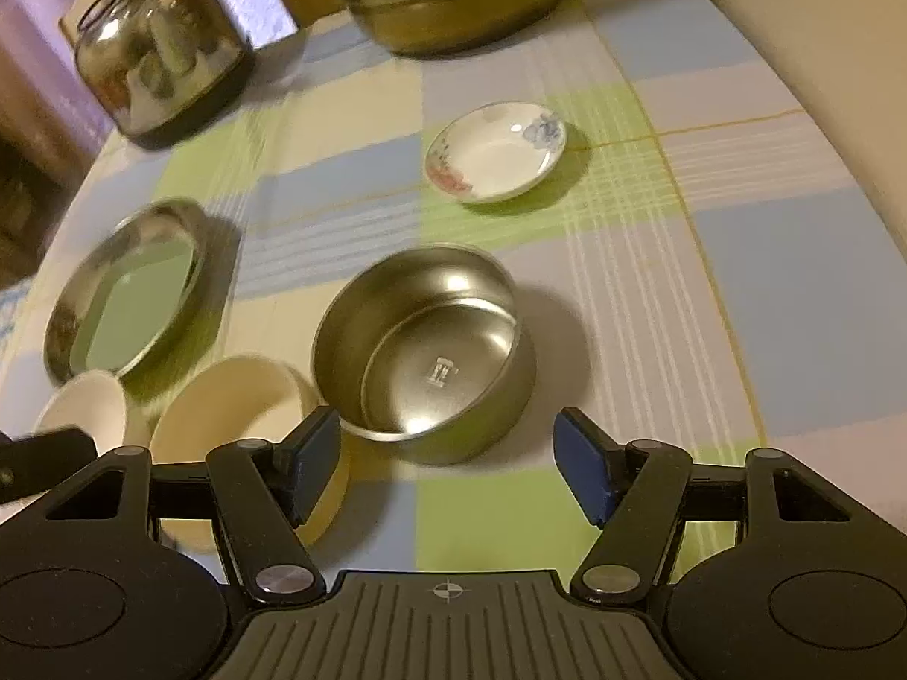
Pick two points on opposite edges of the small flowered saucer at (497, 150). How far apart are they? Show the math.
Actual size ≈ 10.2 cm
Opposite edges: (434, 185), (561, 119)
Apparent size = √((561 - 434)² + (185 - 119)²) = 143 px
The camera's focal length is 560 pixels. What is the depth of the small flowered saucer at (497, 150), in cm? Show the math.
Depth = focal length × actual size / apparent size = 560 × 10.2 / 143 = 39.9 cm
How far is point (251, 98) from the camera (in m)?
0.643
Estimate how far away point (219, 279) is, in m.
0.443
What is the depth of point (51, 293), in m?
0.557
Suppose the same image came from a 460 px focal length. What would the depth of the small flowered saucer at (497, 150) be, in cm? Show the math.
Depth = focal length × actual size / apparent size = 460 × 10.2 / 143 = 32.8 cm
